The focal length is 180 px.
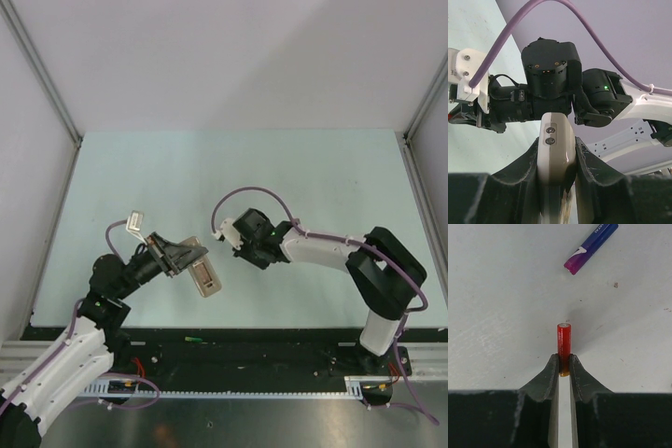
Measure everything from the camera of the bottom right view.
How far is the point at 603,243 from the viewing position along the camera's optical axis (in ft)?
0.406

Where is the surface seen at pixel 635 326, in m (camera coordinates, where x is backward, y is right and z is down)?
(-0.164, 0.069, -0.009)

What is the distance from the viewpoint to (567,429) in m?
0.210

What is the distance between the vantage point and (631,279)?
14.4cm

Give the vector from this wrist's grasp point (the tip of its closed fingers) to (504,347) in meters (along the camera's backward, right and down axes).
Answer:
(-0.001, -0.049, -0.008)

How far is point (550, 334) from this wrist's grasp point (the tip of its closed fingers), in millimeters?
22

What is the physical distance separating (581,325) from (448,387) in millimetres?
126

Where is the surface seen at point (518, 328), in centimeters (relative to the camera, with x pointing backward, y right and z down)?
(-14.6, -3.3, -0.6)

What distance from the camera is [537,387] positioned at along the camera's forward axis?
0.269ft

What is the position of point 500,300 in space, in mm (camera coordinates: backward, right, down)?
(-134, -43, -26)

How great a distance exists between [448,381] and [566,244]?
0.145 meters

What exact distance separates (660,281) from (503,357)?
0.146m

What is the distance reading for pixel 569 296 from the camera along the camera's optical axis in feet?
0.463

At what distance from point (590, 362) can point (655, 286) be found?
8.7 cm

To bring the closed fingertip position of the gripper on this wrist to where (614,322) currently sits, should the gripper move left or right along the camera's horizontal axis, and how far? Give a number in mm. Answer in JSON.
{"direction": "right", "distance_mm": 44}

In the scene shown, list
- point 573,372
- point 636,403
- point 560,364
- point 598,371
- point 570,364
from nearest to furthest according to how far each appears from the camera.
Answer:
point 636,403 → point 573,372 → point 570,364 → point 560,364 → point 598,371

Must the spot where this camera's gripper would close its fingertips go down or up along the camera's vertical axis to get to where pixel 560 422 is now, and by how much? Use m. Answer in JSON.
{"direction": "down", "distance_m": 0.080}

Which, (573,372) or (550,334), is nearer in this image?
(573,372)

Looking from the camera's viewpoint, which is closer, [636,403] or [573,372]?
[636,403]

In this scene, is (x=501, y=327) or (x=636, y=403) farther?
(x=501, y=327)

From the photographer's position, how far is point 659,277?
14.7 centimetres

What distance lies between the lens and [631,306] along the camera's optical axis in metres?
0.154

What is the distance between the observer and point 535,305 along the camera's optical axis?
0.458 feet

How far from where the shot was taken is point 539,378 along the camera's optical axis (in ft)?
0.309

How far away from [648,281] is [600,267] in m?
0.045

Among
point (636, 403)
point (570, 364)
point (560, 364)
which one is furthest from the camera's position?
point (560, 364)

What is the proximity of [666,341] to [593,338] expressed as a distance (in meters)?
0.078
